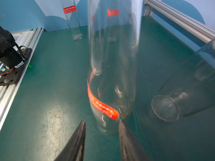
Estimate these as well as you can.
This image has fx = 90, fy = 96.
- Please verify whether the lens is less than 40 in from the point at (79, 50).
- yes
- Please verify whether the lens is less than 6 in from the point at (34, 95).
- no
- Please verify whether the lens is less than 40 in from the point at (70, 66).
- yes
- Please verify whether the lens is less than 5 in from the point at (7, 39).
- no
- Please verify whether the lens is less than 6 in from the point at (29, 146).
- no
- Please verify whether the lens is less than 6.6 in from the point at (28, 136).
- no
